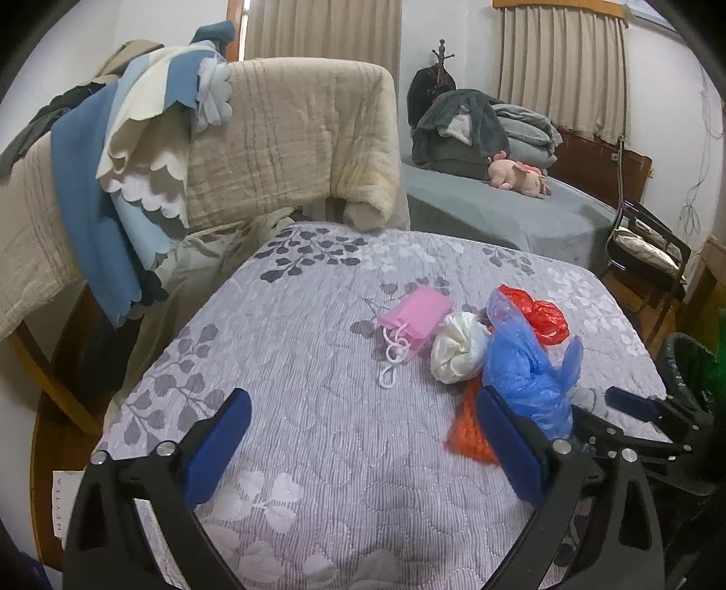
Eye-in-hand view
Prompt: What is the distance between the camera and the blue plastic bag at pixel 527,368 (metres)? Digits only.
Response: 0.156

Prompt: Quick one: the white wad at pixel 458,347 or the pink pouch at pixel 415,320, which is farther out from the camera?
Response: pink pouch

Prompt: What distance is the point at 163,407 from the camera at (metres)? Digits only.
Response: 0.171

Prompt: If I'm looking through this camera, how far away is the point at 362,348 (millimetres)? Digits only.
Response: 239

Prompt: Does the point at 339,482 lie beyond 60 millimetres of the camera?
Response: yes

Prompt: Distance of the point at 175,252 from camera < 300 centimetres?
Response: yes

